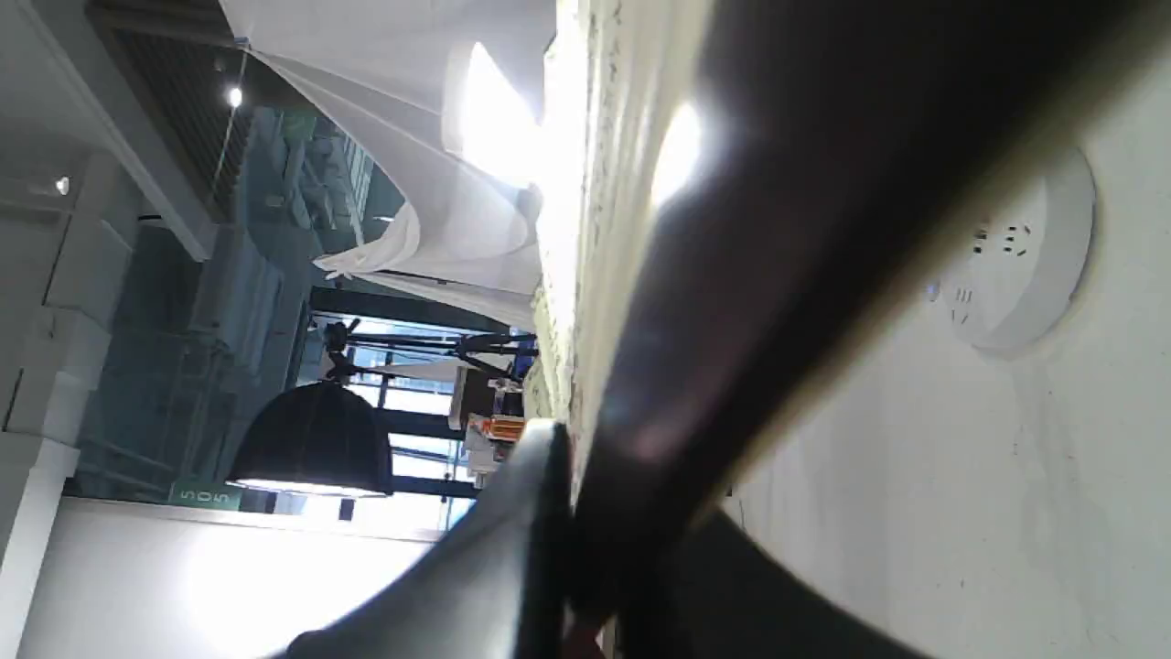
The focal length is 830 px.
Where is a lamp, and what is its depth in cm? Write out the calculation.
Pixel: (315, 449)
Edge pixels: (246, 432), (387, 443)
Apparent size = √((387 - 246)² + (443 - 432)²) = 141 px
Real size ≈ 68.3 cm
Depth = focal length × real size / apparent size = 830 × 68.3 / 141 = 402.0 cm
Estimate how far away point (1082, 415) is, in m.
0.47
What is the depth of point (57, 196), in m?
4.27
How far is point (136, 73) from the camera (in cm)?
418.5
